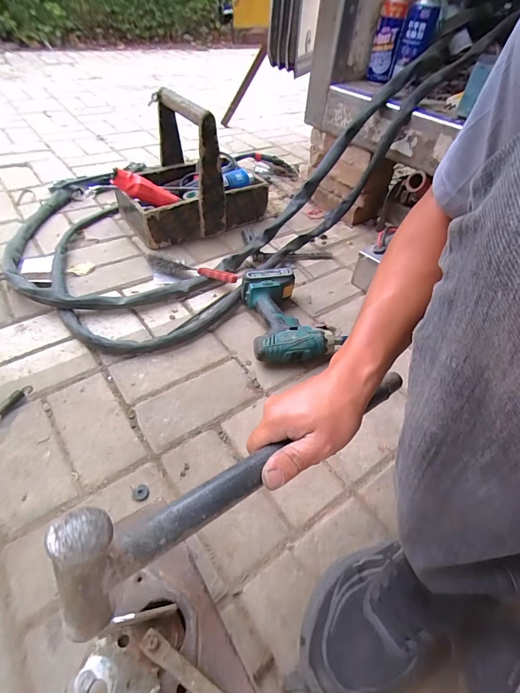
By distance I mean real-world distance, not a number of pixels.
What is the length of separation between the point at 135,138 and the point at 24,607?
1444mm

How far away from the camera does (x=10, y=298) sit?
2.305ft

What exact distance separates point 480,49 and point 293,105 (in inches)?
43.86

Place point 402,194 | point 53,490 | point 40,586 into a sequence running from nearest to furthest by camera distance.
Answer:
1. point 40,586
2. point 53,490
3. point 402,194

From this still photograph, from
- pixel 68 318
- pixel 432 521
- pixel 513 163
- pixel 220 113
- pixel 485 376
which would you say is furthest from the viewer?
pixel 220 113

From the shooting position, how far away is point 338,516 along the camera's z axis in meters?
0.473

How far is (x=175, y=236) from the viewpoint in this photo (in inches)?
34.21

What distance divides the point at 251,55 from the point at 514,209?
274.8 cm

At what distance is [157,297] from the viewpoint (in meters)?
0.724

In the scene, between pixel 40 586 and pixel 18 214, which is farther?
pixel 18 214

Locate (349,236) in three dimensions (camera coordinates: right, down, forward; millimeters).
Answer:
(244, -303, 980)

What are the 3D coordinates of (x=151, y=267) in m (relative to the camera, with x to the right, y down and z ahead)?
(-0.246, -0.180, 0.809)

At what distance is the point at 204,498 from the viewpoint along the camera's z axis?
0.248 metres

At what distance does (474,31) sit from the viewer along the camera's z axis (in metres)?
0.879

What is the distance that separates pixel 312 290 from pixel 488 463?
635 mm

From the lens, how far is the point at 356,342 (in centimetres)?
32.4

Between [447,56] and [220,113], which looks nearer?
[447,56]

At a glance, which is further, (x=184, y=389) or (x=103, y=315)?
(x=103, y=315)

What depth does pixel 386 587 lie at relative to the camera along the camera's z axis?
358 mm

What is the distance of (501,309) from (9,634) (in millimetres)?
526

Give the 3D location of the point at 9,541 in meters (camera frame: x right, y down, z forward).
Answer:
(-0.300, 0.233, 0.427)

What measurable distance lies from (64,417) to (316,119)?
95.6 cm

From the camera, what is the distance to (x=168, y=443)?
1.718 feet
